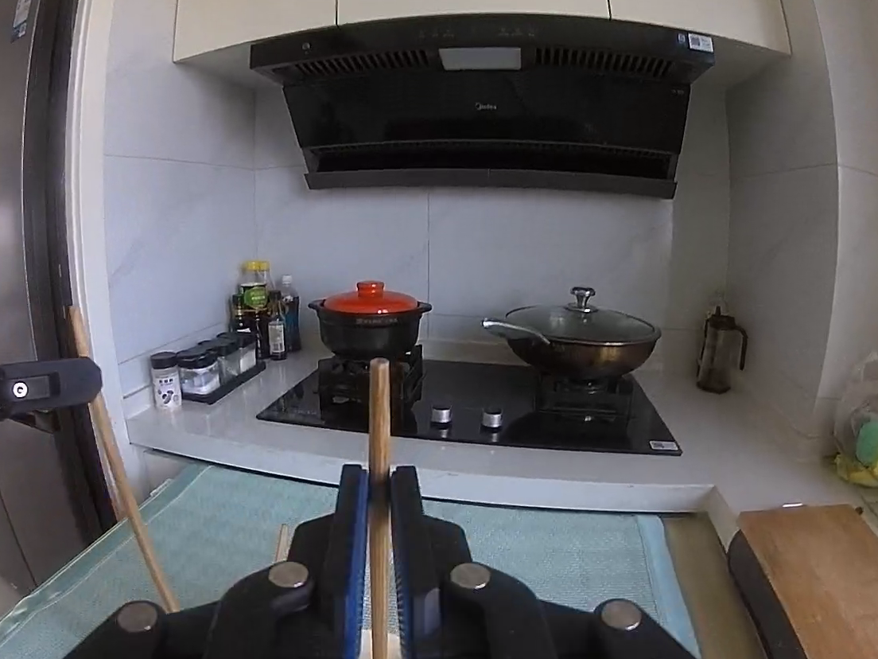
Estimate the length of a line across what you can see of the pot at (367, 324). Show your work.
Real size ≈ 20.5 cm
Opposite edges: (318, 320), (420, 320)
Apparent size = 420 - 318 = 102 px
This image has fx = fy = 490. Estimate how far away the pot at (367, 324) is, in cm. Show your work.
Depth = focal length · real size / apparent size = 490 · 20.5 / 102 = 98.5 cm
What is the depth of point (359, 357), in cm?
98.1
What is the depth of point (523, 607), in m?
0.070
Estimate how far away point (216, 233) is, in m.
1.137
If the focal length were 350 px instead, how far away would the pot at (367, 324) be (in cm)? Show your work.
Depth = focal length · real size / apparent size = 350 · 20.5 / 102 = 70.3 cm
